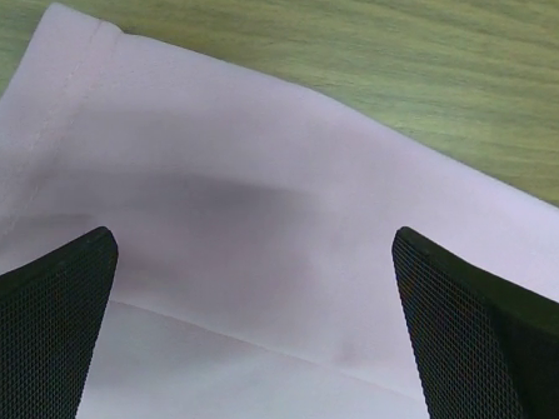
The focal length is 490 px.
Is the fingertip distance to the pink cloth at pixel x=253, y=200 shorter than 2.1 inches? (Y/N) Y
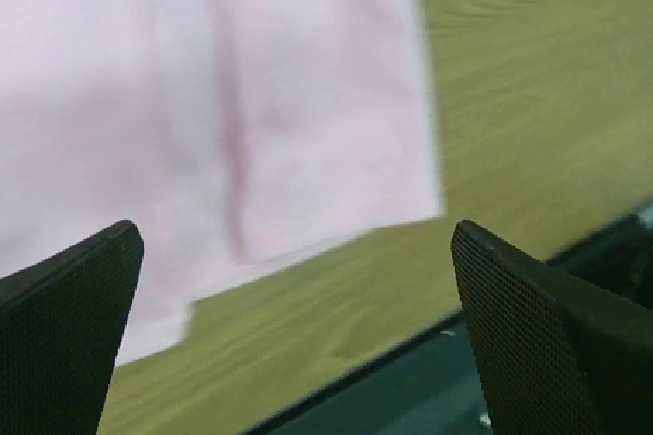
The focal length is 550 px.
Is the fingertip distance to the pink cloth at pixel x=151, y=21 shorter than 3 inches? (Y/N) N
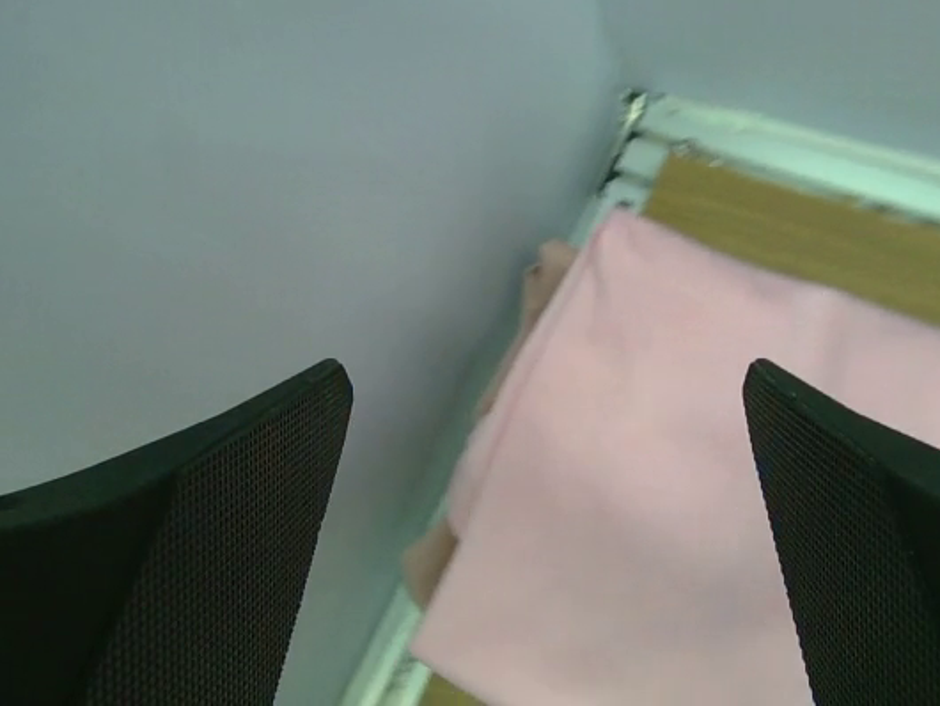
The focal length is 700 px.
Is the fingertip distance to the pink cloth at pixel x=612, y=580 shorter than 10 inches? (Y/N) Y
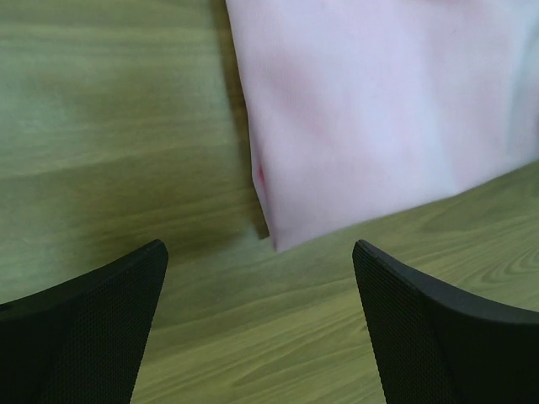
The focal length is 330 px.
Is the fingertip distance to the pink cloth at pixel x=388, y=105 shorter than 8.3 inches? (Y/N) Y
